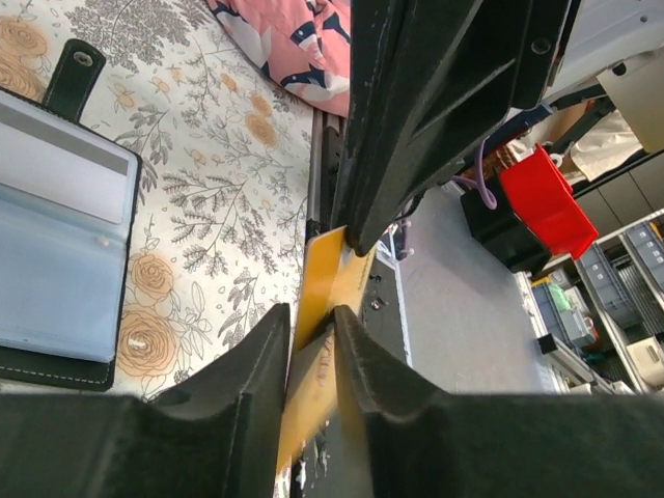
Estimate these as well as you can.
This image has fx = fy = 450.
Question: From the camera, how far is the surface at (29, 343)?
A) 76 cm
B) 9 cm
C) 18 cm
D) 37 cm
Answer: C

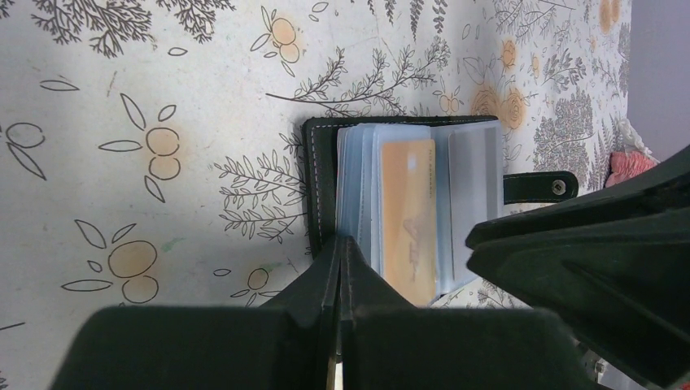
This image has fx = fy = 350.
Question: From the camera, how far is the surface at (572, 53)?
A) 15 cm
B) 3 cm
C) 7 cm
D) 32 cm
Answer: D

